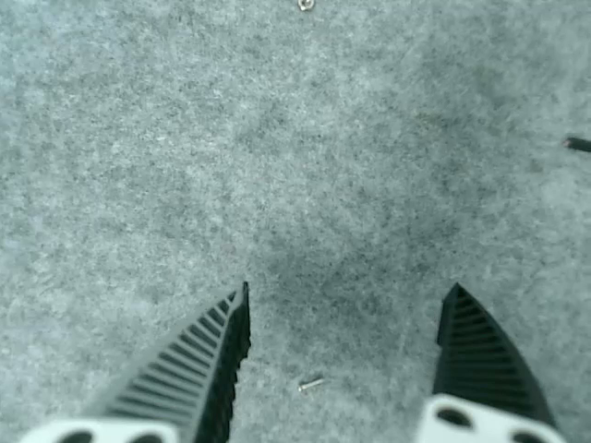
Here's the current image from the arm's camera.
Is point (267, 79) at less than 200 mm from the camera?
Yes
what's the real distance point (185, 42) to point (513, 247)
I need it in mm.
Approximately 122 mm
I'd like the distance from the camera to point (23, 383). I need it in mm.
Approximately 140 mm
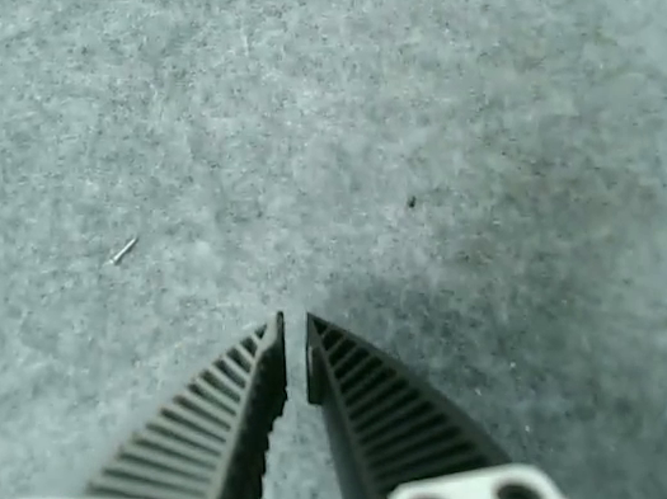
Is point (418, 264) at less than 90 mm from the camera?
No
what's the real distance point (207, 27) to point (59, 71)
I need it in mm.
Approximately 43 mm
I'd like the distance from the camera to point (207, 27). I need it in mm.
Approximately 153 mm
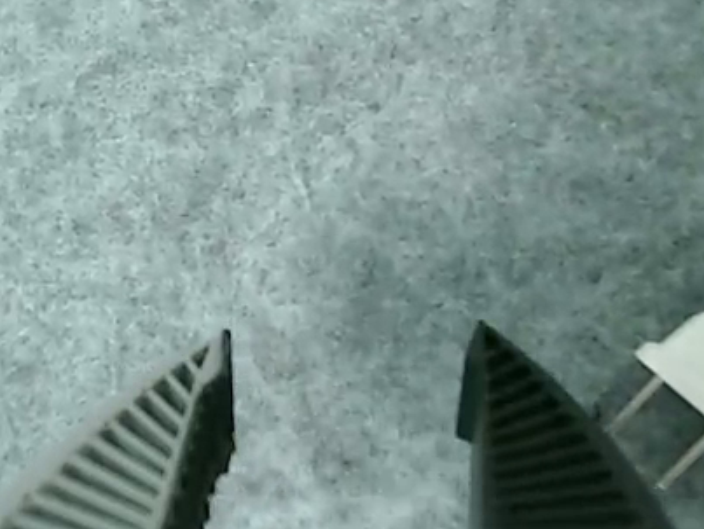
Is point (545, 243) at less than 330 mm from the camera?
Yes
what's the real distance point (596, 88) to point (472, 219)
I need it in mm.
Approximately 33 mm
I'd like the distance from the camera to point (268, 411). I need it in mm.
Approximately 155 mm
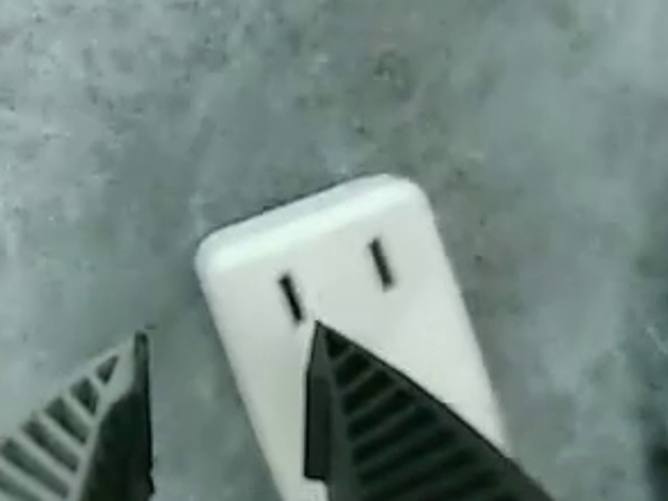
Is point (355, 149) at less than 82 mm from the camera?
No
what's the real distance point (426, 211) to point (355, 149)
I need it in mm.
Approximately 12 mm
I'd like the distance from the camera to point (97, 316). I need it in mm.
Approximately 127 mm
